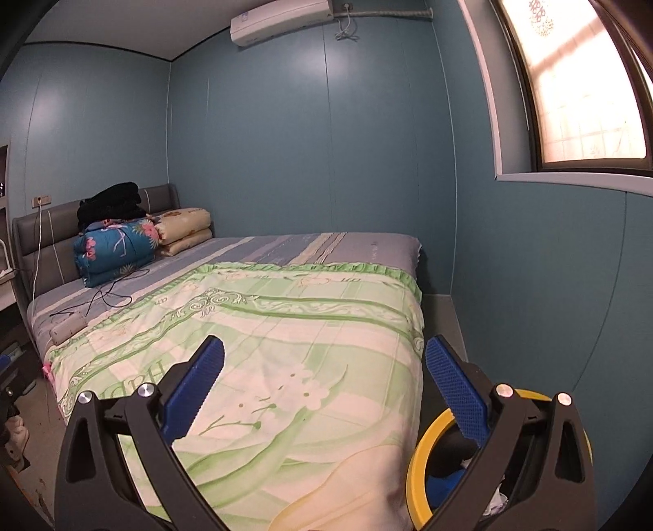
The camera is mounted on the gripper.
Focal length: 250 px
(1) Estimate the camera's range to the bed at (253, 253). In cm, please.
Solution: 150.3 cm
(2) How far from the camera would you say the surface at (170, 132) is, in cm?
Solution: 208.9 cm
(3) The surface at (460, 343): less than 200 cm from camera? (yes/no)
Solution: yes
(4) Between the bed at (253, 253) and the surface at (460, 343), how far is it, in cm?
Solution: 132.3 cm
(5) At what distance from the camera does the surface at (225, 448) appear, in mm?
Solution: 264 mm
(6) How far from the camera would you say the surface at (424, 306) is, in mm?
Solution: 1630 mm
